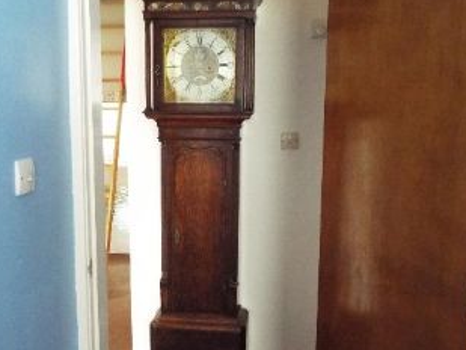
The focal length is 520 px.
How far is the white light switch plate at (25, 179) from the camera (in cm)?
107.8
